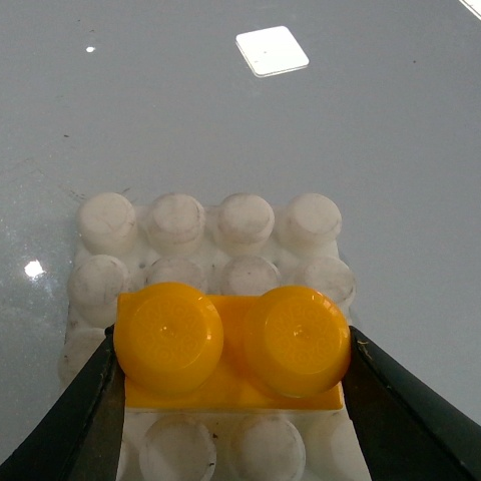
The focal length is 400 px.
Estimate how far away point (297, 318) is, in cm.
9.0
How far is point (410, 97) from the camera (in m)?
0.257
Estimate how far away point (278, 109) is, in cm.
24.7
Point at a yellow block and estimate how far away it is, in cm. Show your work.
Position in the image: (194, 350)
Opposite edges: (115, 345), (348, 348)
Apparent span = sqrt((348 - 115)^2 + (348 - 345)^2) = 233 px
True span ≈ 5.2 cm
Distance = focal length * true span / apparent span = 400 * 5.2 / 233 = 8.9 cm
